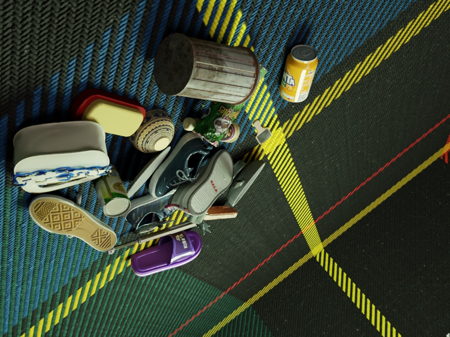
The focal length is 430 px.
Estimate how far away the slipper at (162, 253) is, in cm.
146.4
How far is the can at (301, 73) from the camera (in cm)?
114.8
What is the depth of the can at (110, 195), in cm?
101.9
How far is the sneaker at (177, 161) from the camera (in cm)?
116.4
